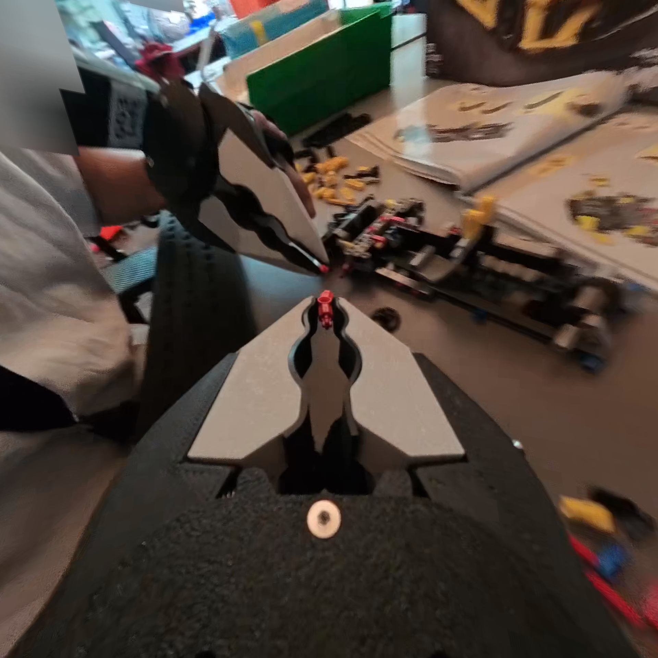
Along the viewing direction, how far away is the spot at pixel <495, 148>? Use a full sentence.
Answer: Seen from the camera, the spot at pixel <495, 148> lies at a depth of 28.9 cm.
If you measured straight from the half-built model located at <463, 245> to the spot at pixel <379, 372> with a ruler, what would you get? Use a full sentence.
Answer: The half-built model located at <463, 245> and the spot at pixel <379, 372> sit about 13.4 cm from each other.
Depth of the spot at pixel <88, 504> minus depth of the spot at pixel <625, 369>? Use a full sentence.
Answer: The spot at pixel <88, 504> is farther from the camera than the spot at pixel <625, 369> by 3.0 cm.
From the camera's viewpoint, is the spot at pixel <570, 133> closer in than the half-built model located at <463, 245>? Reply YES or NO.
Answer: NO
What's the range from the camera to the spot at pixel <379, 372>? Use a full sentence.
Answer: Seen from the camera, the spot at pixel <379, 372> lies at a depth of 8.7 cm.
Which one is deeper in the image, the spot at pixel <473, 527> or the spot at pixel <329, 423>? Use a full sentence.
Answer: Of the spot at pixel <329, 423> and the spot at pixel <473, 527>, the more distant from the viewpoint is the spot at pixel <329, 423>.
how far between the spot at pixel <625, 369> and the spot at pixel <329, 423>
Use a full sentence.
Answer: The distance from the spot at pixel <625, 369> to the spot at pixel <329, 423> is 17.5 cm.
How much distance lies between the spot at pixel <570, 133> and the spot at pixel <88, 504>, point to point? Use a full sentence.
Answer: The spot at pixel <570, 133> and the spot at pixel <88, 504> are 51.8 cm apart.
